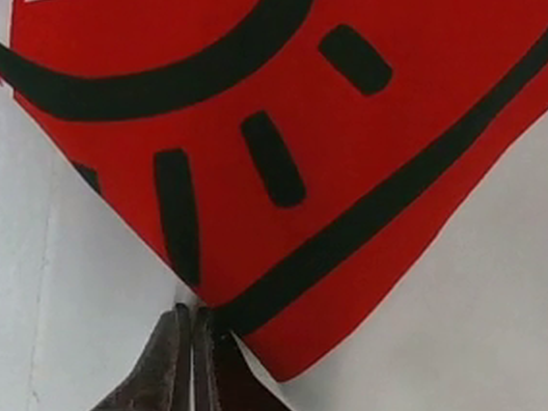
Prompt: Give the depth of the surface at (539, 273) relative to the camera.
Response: About 156 mm

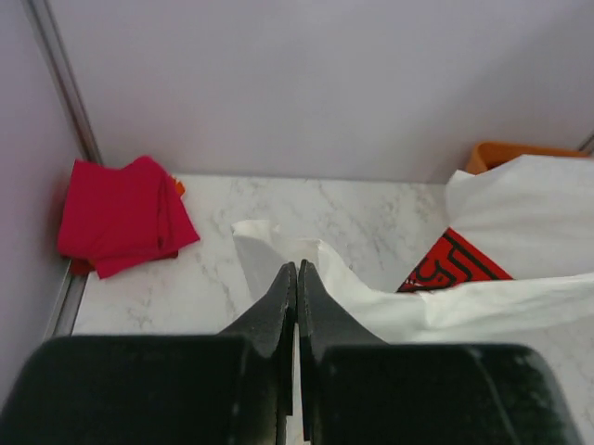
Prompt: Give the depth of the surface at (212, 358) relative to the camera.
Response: About 33 mm

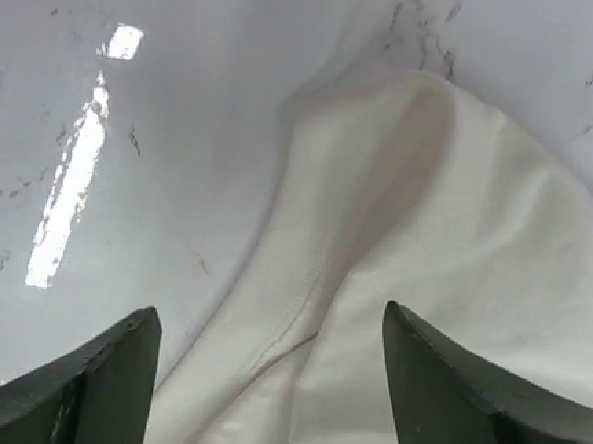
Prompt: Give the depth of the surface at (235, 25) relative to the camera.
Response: About 156 mm

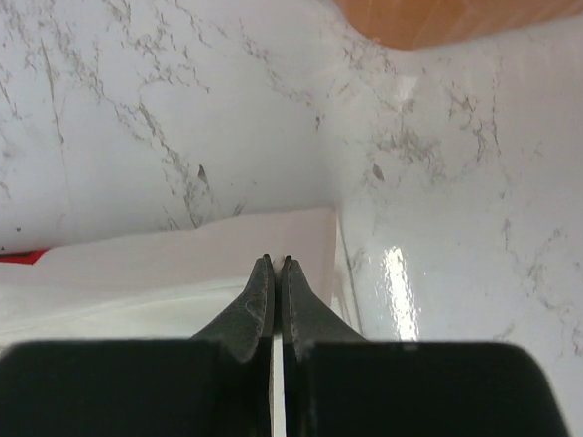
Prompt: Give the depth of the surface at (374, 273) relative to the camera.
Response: About 273 mm

